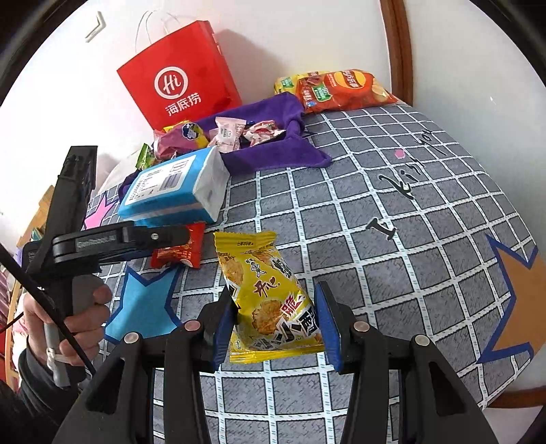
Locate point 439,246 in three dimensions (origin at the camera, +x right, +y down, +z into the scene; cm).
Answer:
(14.9, 1.3, 15.1)

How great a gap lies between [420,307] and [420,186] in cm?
14.0

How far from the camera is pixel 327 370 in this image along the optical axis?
12.6cm

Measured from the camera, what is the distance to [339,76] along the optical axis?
32.2 cm

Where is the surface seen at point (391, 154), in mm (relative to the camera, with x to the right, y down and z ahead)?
(153, -103, 237)

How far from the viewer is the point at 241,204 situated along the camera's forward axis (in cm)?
25.5

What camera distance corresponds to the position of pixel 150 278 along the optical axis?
8.62 inches

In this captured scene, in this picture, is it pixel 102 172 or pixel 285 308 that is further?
pixel 102 172

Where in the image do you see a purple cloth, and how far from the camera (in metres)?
(273, 150), 0.258 metres

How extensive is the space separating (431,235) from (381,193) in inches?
2.86

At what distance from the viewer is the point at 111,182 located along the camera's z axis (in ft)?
1.57

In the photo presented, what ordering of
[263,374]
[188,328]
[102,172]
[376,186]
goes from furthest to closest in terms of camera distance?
1. [102,172]
2. [376,186]
3. [263,374]
4. [188,328]

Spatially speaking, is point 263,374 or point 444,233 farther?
point 444,233

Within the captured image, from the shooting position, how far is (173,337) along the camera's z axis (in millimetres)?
66

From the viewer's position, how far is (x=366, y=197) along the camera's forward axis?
0.21 m

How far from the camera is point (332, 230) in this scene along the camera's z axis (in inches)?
7.71

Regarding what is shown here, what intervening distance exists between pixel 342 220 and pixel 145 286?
0.24 m

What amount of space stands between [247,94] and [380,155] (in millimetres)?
437

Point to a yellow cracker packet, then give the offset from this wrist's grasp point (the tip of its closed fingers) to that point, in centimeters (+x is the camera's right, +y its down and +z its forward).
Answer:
(266, 293), offset (-0.6, -0.6, -2.7)

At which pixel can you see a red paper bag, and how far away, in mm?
(177, 74), 323 mm
